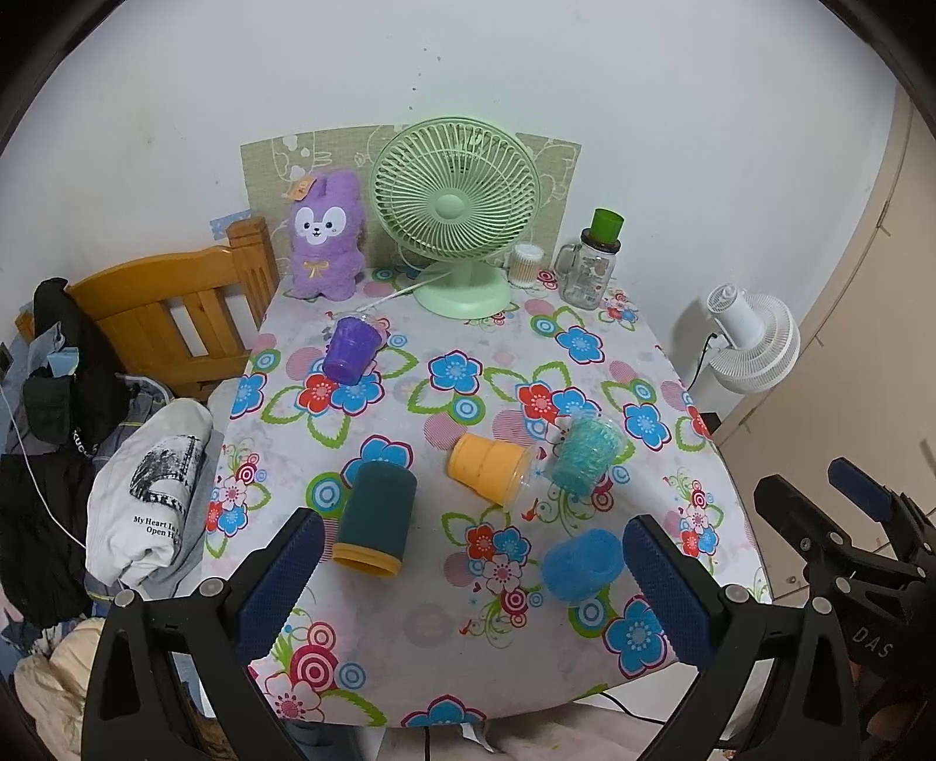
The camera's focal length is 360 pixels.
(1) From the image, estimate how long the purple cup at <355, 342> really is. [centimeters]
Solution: 8.9 cm
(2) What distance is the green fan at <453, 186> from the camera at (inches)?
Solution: 14.2 in
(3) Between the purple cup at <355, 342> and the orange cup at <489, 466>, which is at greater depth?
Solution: the purple cup
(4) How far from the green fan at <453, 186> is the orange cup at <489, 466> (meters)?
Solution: 0.318 m
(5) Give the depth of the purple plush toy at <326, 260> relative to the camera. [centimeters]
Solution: 52.0 cm
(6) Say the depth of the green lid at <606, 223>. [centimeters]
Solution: 50.7 cm
